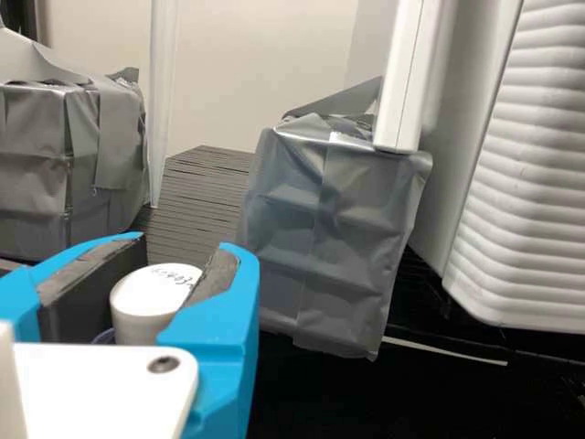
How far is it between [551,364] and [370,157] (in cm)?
17.7

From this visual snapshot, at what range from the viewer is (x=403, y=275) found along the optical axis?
0.28 meters

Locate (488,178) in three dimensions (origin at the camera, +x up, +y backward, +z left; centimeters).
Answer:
(1.9, -18.7, -9.1)

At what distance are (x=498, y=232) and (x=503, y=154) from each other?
0.115 feet

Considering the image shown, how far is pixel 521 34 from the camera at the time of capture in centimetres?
17.3

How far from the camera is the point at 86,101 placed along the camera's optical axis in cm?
25.3

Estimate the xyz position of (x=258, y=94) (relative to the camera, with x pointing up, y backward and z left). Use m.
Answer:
(0.270, -0.857, 0.073)

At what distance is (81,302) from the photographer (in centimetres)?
9.6

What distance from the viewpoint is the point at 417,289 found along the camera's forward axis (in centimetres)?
28.5

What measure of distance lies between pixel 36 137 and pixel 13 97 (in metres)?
0.03

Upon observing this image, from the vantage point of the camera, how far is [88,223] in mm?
273

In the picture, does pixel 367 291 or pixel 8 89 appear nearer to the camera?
pixel 367 291

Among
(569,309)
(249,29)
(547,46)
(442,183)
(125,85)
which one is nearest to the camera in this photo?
(547,46)

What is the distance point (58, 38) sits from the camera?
92.5 cm

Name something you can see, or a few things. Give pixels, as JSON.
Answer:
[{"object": "small white cap", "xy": [154, 296]}]

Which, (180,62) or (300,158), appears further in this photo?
(180,62)

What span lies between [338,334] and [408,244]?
83 mm

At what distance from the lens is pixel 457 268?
204 millimetres
